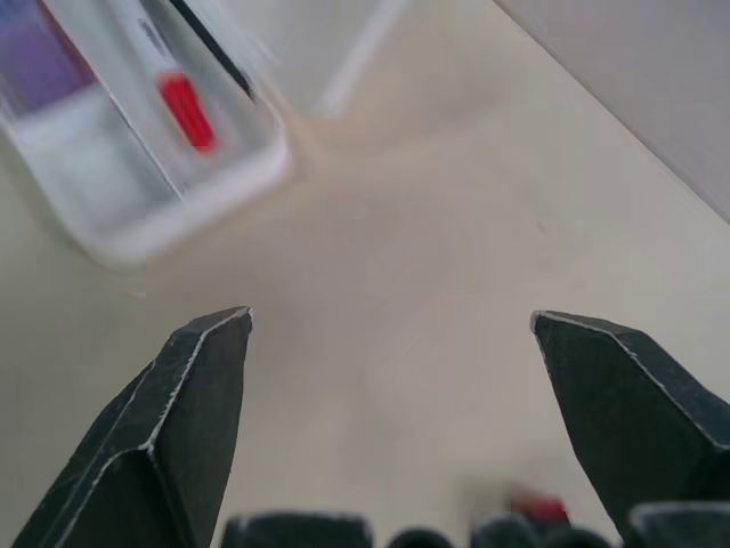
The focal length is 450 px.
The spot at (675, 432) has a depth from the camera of 2.4 in.
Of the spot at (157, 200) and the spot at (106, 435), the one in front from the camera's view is the spot at (106, 435).
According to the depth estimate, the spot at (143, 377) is 2.6 in from the camera.
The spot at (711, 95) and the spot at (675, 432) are 9.0 in apart.
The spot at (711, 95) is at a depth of 8.5 in.
